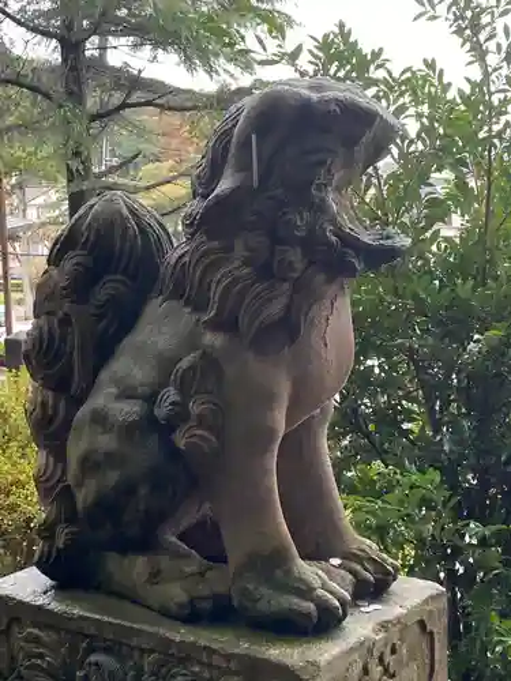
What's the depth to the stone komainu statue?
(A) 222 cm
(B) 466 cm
A
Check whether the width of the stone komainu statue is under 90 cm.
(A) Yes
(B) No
A
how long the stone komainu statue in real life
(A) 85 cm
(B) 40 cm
A
